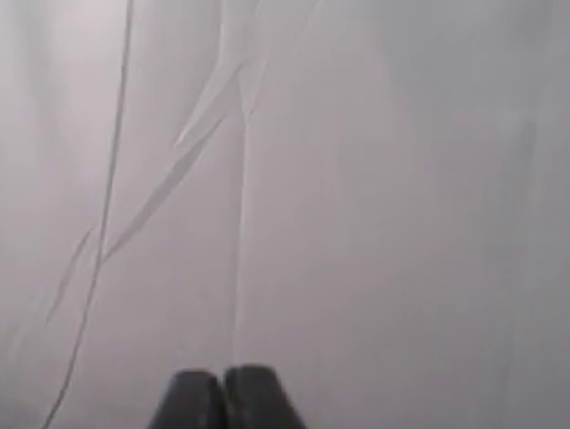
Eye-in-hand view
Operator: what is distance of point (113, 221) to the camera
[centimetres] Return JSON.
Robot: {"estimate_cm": 96.5}
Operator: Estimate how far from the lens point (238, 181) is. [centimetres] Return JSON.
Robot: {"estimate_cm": 90.1}
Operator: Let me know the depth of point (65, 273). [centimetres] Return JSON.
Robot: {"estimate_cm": 100.3}
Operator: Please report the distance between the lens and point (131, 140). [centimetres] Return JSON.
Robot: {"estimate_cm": 93.7}
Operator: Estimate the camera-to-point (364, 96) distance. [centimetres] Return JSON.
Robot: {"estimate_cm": 83.9}
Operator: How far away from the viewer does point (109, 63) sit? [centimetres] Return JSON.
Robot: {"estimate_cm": 92.8}
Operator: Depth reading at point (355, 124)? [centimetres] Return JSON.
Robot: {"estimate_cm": 84.7}
